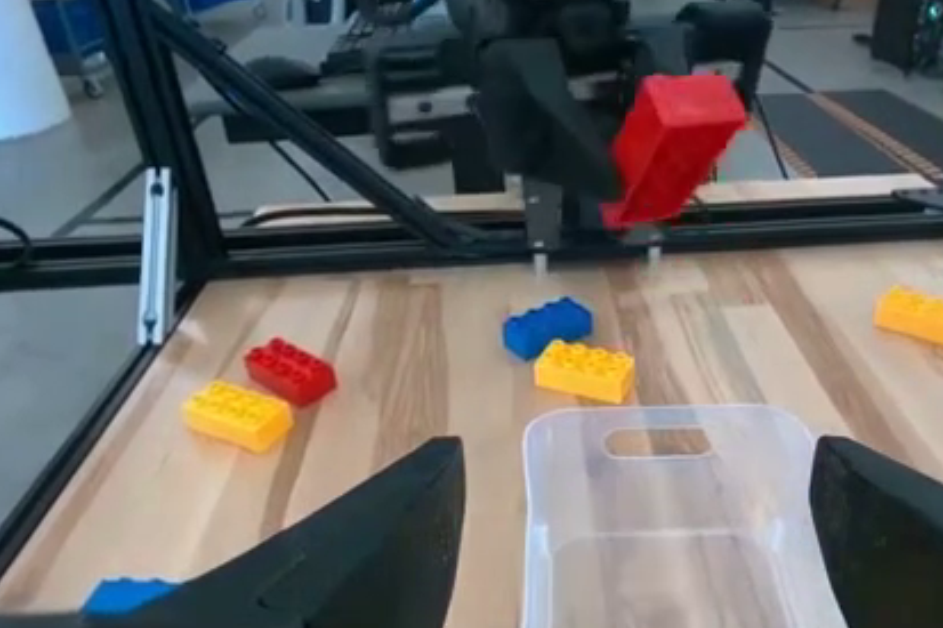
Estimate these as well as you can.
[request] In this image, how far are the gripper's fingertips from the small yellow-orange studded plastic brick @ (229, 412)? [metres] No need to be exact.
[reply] 0.44 metres
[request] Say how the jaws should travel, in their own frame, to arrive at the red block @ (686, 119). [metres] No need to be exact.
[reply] right: 0.03 metres / up: 0.04 metres / forward: 0.15 metres
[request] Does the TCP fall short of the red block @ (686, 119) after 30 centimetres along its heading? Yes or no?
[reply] no
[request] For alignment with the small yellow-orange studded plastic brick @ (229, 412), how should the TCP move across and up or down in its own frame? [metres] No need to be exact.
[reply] left: 0.24 metres / down: 0.16 metres
